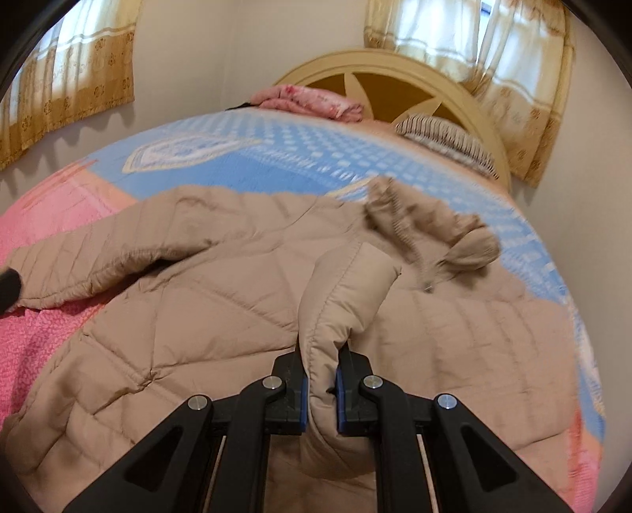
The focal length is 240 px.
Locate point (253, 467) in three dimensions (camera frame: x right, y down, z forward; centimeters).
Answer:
(-1.5, 4.4, 4.0)

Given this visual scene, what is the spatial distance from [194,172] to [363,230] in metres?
0.32

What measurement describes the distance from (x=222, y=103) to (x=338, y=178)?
2.04 metres

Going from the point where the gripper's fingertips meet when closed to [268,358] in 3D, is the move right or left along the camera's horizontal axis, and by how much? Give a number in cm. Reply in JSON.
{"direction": "left", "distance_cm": 3.3}

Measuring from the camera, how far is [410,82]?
1068mm

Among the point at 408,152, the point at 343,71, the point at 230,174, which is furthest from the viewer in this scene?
the point at 343,71

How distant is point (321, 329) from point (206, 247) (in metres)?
0.15

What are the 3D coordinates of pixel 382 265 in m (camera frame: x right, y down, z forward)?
(0.031, -0.003, 0.114)

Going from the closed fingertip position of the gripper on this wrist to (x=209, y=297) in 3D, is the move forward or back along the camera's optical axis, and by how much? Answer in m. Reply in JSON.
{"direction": "forward", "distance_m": 0.036}

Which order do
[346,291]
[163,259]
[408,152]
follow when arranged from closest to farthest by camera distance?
1. [346,291]
2. [163,259]
3. [408,152]

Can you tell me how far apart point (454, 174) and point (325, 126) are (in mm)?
547

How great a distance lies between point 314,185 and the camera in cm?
40.4

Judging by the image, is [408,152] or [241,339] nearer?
[241,339]

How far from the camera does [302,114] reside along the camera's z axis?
39.32 inches

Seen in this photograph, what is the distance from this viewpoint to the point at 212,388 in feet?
0.39

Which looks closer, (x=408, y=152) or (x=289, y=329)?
(x=289, y=329)

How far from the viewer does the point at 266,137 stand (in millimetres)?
595

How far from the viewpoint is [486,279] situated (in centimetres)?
27.2

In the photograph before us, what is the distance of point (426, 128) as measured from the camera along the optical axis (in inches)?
39.93

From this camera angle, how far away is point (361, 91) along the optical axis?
1.23m

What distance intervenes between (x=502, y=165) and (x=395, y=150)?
0.94 m

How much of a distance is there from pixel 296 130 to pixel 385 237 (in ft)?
2.06

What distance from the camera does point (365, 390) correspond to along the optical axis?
2.74 inches

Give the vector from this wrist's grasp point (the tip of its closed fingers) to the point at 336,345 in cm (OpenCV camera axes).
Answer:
(0.6, -0.7, -3.5)

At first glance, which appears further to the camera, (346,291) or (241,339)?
(241,339)

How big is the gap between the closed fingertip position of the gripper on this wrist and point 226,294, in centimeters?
8.4

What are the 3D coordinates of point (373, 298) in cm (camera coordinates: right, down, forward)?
(2.5, 1.2, 10.9)
